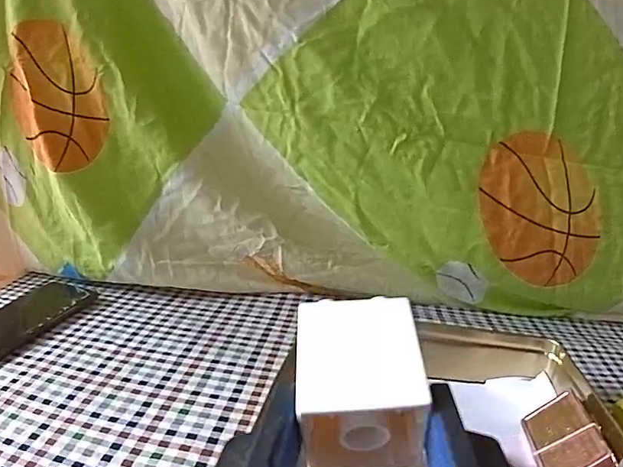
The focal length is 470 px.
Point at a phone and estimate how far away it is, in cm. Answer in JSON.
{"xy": [24, 319], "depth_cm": 34.4}
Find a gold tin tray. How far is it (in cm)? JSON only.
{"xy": [498, 342], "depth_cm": 34.8}
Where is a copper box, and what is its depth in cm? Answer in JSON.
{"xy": [566, 445], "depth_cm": 24.5}
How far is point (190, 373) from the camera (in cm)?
33.2
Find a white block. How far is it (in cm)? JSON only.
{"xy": [360, 376], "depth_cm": 11.1}
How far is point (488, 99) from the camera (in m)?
0.414
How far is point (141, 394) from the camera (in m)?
0.294
